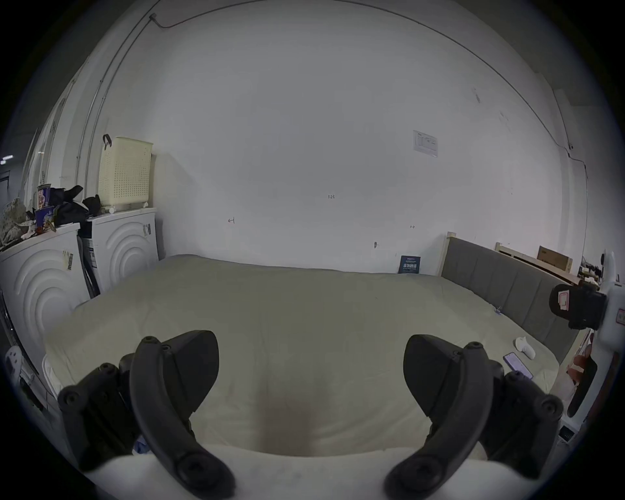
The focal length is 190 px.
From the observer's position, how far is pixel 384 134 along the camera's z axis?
3.363 ft

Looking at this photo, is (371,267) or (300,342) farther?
(371,267)

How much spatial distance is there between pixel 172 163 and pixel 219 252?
0.79 m

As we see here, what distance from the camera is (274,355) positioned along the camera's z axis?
0.45 metres

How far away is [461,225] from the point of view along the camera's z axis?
1.19 m

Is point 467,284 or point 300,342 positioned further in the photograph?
point 467,284

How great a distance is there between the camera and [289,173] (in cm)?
108.8

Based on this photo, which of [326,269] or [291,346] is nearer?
[291,346]

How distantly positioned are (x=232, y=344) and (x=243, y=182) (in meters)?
0.97

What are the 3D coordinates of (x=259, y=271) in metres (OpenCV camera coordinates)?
(-0.308, 0.119, 1.041)

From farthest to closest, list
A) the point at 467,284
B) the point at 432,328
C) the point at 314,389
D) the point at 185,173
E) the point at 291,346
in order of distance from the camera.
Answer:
the point at 185,173
the point at 467,284
the point at 432,328
the point at 291,346
the point at 314,389

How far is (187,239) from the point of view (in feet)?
3.82

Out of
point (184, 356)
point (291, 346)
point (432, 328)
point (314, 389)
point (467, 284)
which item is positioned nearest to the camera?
point (184, 356)

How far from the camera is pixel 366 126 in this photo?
1.01 m

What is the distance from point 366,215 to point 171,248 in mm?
1474

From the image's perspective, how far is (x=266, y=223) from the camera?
115.9cm

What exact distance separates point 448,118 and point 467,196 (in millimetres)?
669

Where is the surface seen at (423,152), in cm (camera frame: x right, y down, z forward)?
(80.0, -71.1, 105.2)

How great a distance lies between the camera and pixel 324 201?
113.7cm

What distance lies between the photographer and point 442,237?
1.21 metres

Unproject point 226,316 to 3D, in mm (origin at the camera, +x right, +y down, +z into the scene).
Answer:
(-301, 231, 575)

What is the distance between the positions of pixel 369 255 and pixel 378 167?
1.968 ft

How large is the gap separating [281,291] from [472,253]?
1.17 m
